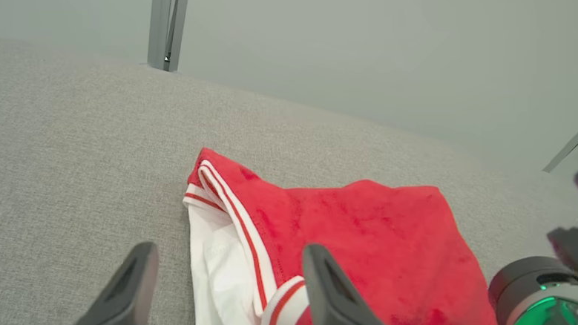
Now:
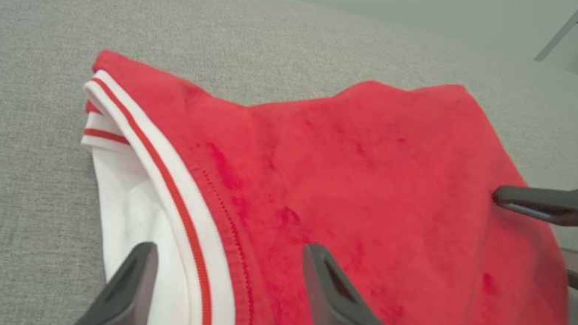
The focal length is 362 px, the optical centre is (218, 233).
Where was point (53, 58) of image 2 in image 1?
[160, 147]
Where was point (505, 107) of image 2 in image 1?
[488, 204]
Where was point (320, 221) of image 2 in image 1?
hidden
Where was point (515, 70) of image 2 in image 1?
[505, 176]
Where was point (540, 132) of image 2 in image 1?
[515, 226]
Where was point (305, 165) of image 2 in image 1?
[320, 229]
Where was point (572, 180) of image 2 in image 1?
hidden
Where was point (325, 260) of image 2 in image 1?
on the gripper
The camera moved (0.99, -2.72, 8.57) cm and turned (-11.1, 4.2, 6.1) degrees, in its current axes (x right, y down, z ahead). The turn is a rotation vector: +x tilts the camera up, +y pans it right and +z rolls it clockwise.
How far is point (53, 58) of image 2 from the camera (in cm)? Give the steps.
Same point in image 1: (160, 147)
Lens distortion: small
Without the rotation = (160, 147) rotated by (11.1, -4.2, -6.1) degrees = (114, 75)
Shift in x = 114 - 53 = 61 px
Pixels from centre = 114 - 218 = -104 px
Depth = (focal length * move right - pixels from centre * move ahead) / shift = (362 * 0.99 - (-104) * 8.57) / 61 = (358.38 - (-891.28)) / 61 = 1249.66 / 61 = 20.5 cm
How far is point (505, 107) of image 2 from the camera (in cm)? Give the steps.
Same point in image 1: (488, 204)
Lens distortion: too large to triangulate
Depth by eye ≈ 28.9 cm
